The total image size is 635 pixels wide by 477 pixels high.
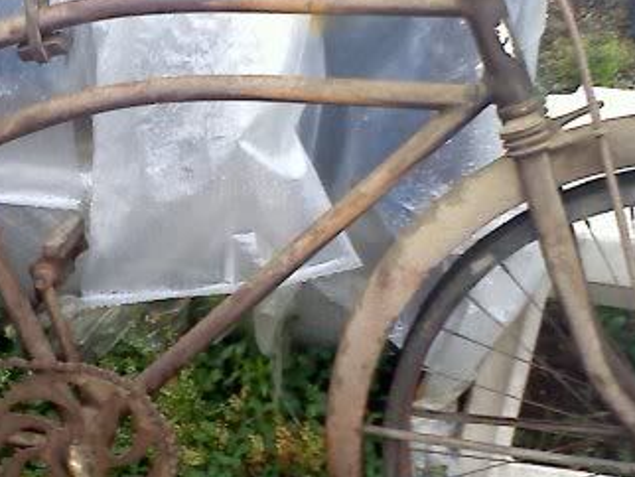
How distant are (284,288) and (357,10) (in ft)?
3.24

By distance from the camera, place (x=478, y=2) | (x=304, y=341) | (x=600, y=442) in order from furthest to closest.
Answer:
1. (x=304, y=341)
2. (x=600, y=442)
3. (x=478, y=2)

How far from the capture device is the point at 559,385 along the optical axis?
364 cm

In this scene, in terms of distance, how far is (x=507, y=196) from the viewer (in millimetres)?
2676

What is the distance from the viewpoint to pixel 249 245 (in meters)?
3.23

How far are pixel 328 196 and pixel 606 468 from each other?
0.98m

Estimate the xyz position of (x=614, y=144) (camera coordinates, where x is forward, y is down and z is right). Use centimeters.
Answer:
(265, -17, 53)

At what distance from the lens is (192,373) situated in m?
3.61

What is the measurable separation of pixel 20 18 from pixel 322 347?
1416mm

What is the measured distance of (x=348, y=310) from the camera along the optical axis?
3.55 metres

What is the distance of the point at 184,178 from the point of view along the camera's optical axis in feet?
10.5

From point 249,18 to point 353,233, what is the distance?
62 centimetres

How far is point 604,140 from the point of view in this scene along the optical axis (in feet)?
8.55

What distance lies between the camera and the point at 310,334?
12.1 ft

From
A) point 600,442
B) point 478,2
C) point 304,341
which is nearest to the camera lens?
point 478,2

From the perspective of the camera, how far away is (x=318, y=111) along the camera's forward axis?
11.1ft

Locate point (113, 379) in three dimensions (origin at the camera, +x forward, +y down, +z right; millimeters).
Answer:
(2775, 276, -400)

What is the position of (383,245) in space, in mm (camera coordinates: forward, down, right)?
(3466, 18, 157)

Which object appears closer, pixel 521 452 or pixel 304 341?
pixel 521 452

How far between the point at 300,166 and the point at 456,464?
797mm

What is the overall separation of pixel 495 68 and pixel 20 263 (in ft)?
4.94

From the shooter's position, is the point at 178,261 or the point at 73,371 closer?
the point at 73,371

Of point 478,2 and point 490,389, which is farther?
point 490,389
